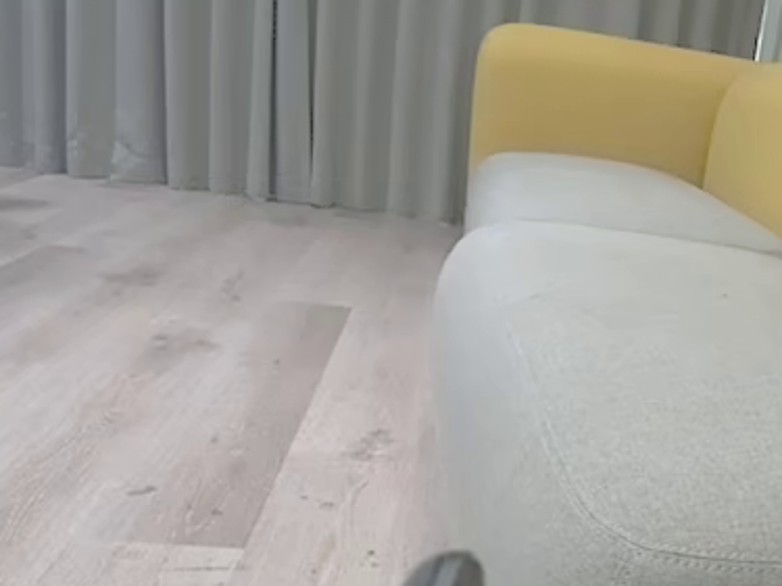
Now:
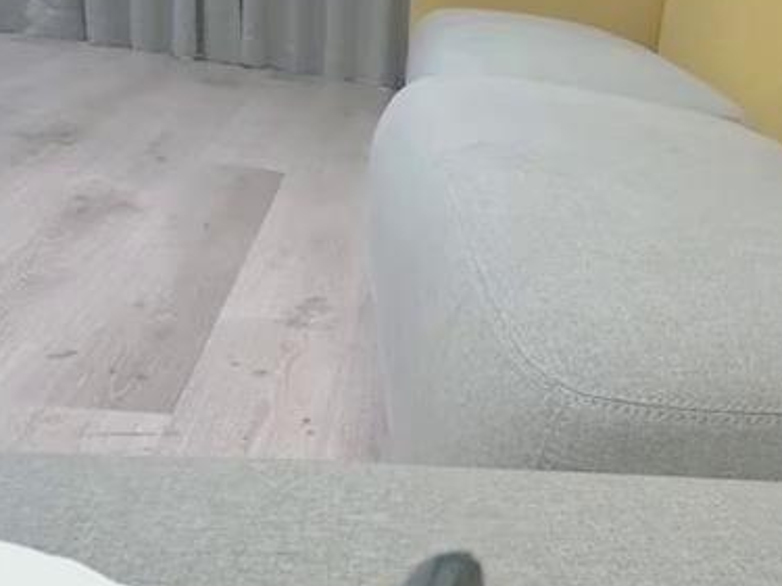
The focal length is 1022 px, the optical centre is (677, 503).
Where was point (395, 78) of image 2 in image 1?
[455, 215]
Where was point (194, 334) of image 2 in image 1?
[265, 468]
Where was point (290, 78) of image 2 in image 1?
[356, 216]
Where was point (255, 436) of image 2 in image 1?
[322, 570]
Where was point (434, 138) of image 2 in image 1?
[498, 289]
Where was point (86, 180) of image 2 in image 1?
[165, 319]
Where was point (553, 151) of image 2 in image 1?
[610, 300]
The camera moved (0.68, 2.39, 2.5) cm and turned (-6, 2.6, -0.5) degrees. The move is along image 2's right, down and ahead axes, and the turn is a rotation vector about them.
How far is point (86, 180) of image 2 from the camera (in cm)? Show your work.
Same point in image 1: (165, 319)
Lens distortion: too large to triangulate
Depth by eye ≈ 181.7 cm
